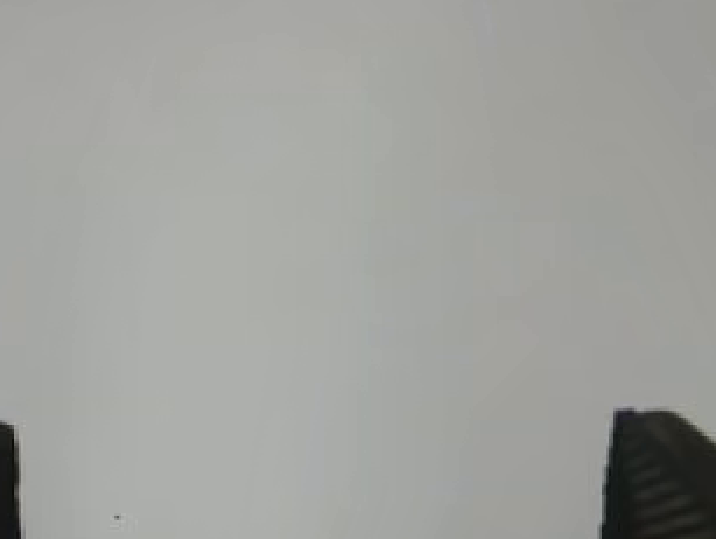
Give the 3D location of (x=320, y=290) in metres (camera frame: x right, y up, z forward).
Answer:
(-0.013, -0.007, 0.406)

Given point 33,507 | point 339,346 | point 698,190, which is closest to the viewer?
point 33,507

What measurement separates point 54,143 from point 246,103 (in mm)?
76

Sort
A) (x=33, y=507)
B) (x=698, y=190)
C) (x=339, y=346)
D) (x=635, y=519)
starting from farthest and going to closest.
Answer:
(x=698, y=190) > (x=339, y=346) > (x=33, y=507) > (x=635, y=519)

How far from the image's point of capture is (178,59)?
46.8 cm

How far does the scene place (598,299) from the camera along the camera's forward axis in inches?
16.03

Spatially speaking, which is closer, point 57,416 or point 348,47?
point 57,416

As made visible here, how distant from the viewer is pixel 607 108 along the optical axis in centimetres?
46.0

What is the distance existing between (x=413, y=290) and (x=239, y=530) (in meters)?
0.107

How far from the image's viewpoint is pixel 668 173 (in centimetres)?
44.1

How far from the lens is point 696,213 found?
0.430 metres

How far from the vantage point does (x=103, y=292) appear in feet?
1.319

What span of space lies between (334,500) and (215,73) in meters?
0.191

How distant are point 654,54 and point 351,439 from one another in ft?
0.713

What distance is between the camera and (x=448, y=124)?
452 mm

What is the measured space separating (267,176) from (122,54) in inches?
3.49

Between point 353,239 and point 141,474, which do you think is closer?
point 141,474

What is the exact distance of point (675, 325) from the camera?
0.402 meters

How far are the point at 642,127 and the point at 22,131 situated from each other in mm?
243

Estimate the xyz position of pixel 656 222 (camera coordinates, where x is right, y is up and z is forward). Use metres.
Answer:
(0.111, 0.017, 0.428)

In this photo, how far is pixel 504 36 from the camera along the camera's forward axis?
1.579 feet

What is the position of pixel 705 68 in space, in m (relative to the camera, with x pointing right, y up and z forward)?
(0.142, 0.082, 0.473)
